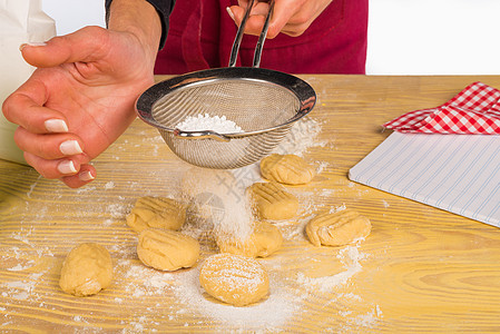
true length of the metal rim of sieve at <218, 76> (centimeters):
15
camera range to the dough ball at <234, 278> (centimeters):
64
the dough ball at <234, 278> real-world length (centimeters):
5
